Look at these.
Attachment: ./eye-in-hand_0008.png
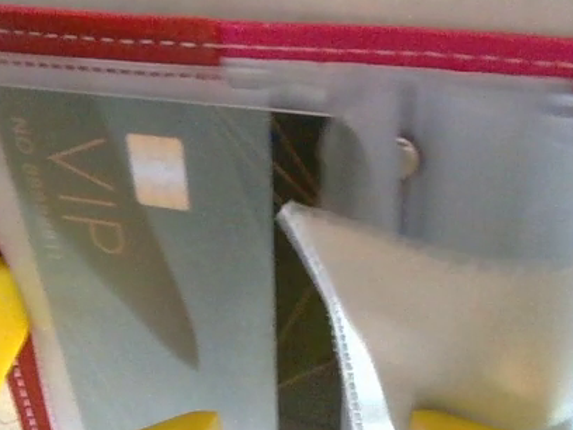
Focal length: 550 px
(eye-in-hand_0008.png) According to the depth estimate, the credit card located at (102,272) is 10cm from the camera.
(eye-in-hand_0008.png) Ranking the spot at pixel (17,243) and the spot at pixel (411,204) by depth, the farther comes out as the spot at pixel (17,243).
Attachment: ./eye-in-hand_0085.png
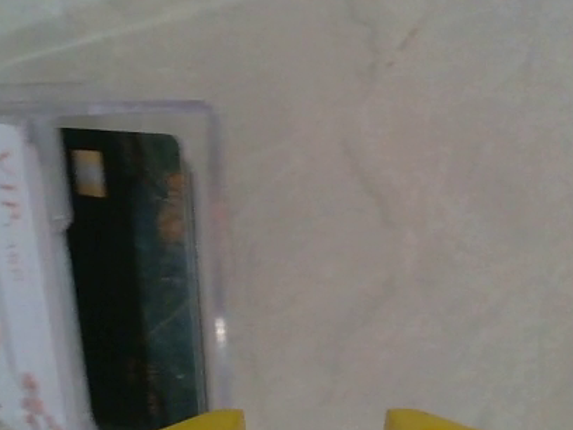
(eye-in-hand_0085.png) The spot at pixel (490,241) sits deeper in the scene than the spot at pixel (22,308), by 10cm.
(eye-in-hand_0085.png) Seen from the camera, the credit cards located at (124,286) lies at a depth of 13cm.
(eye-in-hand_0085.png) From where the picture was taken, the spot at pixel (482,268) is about 24cm away.
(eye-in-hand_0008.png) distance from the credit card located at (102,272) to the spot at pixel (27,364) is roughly 4cm
